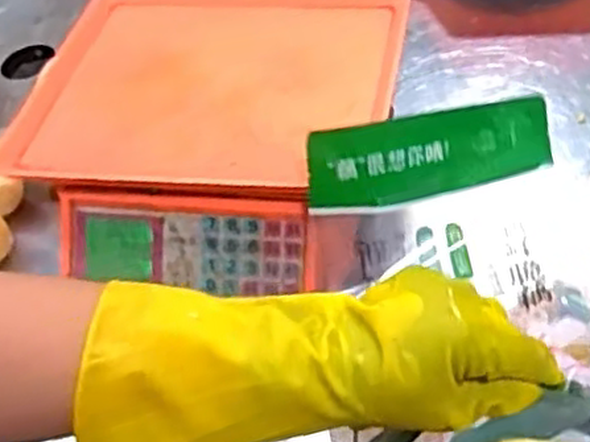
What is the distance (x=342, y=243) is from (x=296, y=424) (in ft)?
0.733

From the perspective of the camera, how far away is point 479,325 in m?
0.400

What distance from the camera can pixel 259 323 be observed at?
417 mm

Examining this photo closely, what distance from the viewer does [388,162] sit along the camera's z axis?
22.76 inches

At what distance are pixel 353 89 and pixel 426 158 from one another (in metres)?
0.104

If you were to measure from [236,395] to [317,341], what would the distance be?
4.5 cm

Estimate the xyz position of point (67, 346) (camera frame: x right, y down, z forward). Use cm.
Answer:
(-10.0, 5.5, 40.3)

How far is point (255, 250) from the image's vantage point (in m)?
0.640

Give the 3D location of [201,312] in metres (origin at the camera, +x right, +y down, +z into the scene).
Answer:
(-0.043, 0.043, 0.420)

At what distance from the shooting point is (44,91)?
711mm

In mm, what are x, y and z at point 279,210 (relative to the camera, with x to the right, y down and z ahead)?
(-9, -10, 626)

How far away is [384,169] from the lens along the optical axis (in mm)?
578

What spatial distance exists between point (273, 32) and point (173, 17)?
100 mm

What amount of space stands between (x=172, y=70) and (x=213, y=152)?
104 millimetres

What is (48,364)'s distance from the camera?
1.315 ft

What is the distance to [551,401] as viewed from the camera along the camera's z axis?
1.521 feet

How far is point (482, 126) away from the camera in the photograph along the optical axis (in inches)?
23.76

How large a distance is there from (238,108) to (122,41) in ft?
0.464
